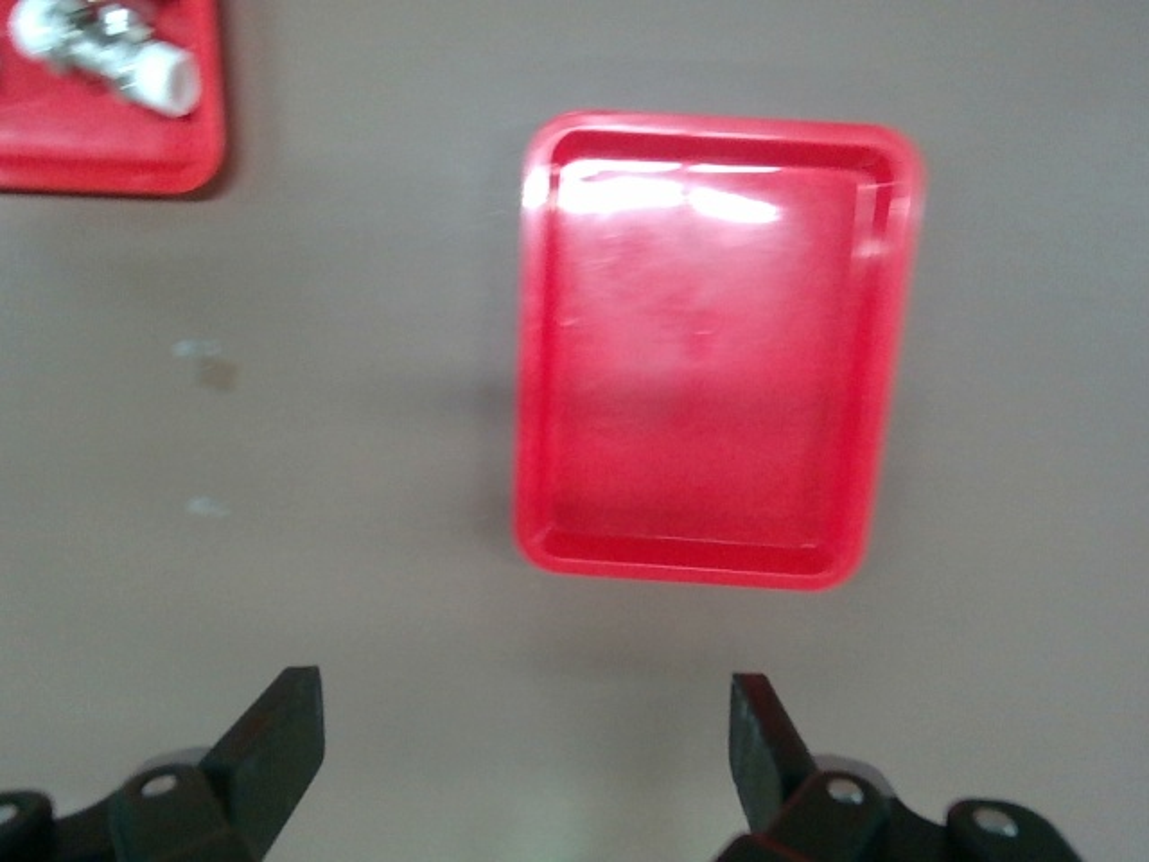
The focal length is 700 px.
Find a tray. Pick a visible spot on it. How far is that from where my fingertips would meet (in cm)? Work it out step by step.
Where the fingertips would meet: at (533, 686), depth ≈ 16.4 cm
Tray: at (715, 264), depth ≈ 50.5 cm
Forward = object depth - fingertip depth = 50.5 - 16.4 = 34.1 cm
Right of the fingertips ≈ 11.0 cm
Down from the fingertips ≈ -18.3 cm
Total distance = √(forward² + right² + down²) = √(34.1² + 11.0² + (-18.3)²) = 40.2 cm
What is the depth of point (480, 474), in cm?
55.3
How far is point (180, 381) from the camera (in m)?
0.547
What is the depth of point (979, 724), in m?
0.579
